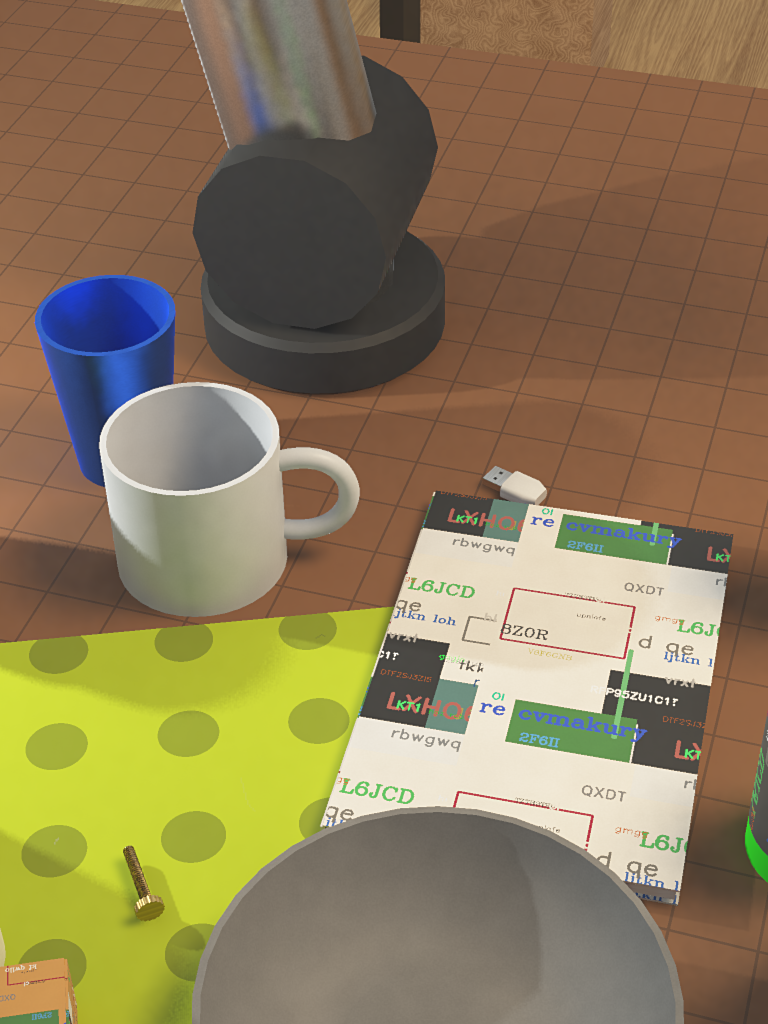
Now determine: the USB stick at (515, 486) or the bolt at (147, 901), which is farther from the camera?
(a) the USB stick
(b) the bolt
a
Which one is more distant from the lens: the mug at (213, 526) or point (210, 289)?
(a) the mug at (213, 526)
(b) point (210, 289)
b
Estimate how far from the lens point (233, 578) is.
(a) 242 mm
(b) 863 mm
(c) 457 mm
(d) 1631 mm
b
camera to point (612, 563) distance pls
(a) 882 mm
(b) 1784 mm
a
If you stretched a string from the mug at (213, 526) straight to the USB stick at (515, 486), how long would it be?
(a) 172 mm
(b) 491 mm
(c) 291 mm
a
